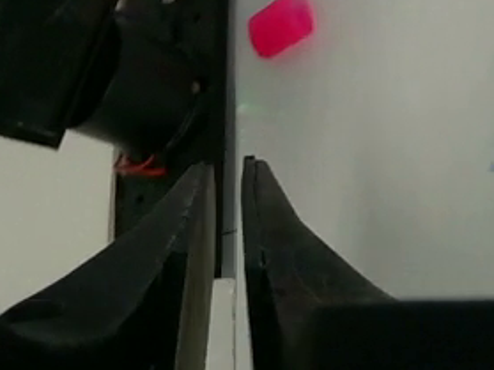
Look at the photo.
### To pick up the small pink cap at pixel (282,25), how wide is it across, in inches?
Approximately 0.9 in.

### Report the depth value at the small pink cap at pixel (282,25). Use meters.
It's 0.345 m away.

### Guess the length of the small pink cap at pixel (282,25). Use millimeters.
Maybe 35 mm.

